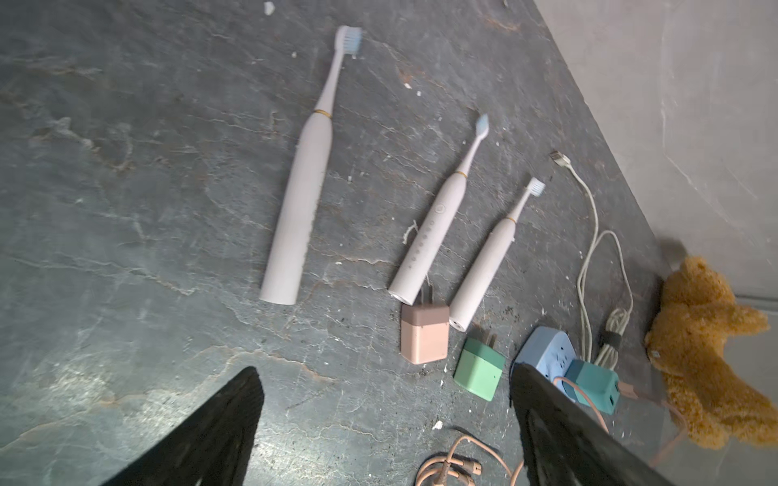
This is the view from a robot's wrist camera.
how wide would u say the teal charger block located at (479, 367) is approx. 45 mm
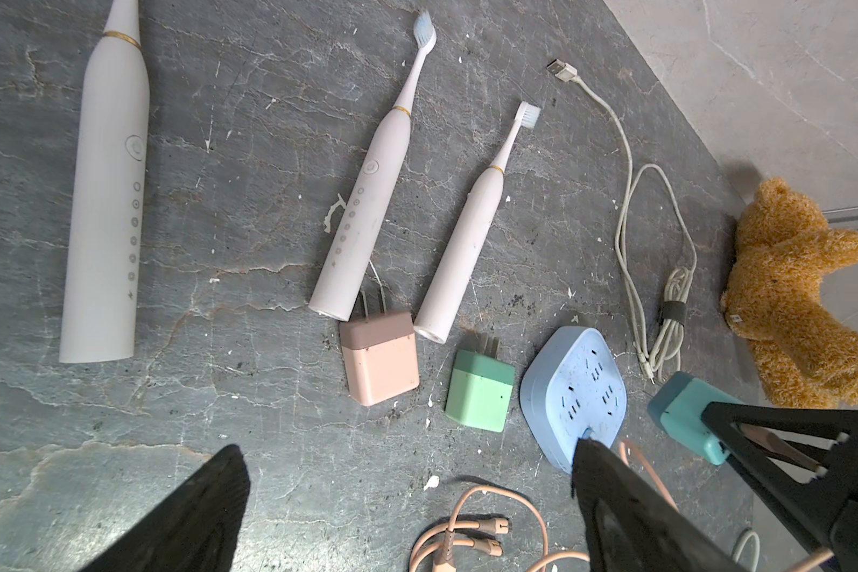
how wide would u say the green adapter is approx. 45 mm
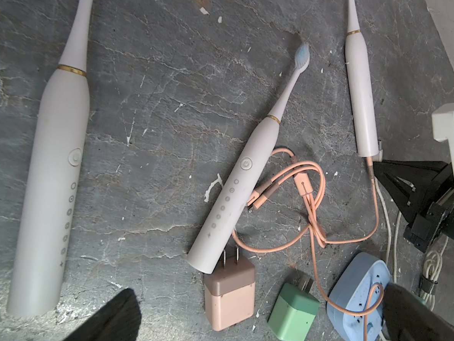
how wide would u say the adapter located at (293, 315) is approx. 45 mm
